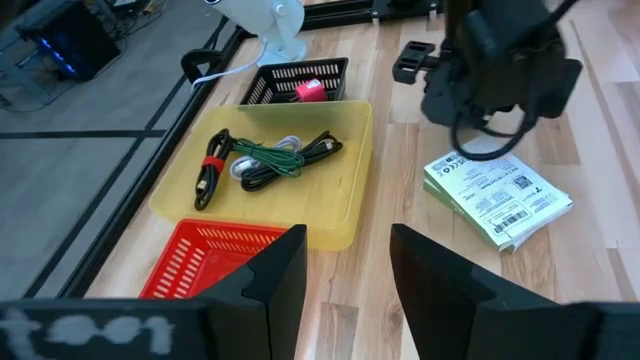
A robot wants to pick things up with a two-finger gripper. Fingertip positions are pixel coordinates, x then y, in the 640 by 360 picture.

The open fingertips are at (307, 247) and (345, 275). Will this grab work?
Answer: No

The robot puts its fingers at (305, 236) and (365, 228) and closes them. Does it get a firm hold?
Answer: Yes

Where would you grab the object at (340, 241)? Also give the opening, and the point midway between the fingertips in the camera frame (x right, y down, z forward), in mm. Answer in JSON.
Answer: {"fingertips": [[340, 216], [363, 233]], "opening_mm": 34, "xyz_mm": [32, 45, 352]}

